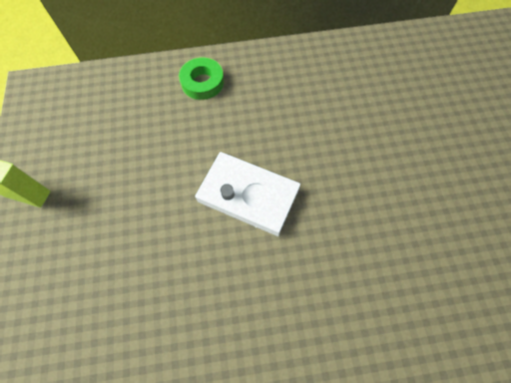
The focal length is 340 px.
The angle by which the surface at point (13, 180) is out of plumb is 0 deg.
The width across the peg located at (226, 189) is 1.7 cm.
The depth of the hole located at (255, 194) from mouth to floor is 0.6 cm.
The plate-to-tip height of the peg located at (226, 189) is 1.5 cm.
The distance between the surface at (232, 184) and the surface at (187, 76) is 18.6 cm.
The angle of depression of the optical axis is 67 deg.
